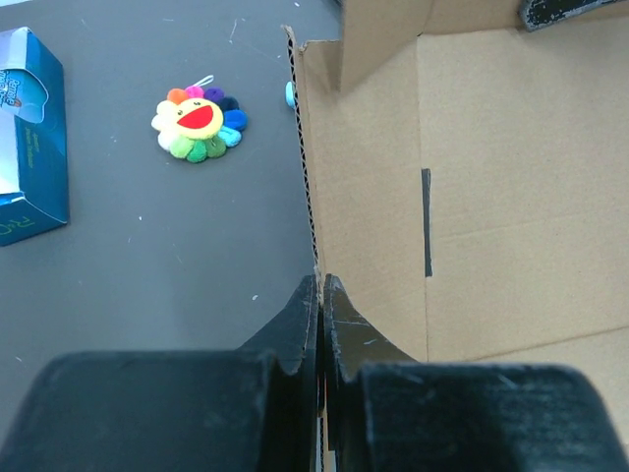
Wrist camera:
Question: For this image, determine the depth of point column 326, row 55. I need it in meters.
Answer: I'd estimate 0.148 m.

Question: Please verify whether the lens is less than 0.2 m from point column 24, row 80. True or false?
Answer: false

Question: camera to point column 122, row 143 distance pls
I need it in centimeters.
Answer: I'd say 31.1 cm.

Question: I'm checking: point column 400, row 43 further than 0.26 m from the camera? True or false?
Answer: false

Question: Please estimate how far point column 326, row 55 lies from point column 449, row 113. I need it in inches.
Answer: Roughly 2.7 in.

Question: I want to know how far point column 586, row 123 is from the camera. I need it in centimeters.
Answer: That's 19.7 cm.

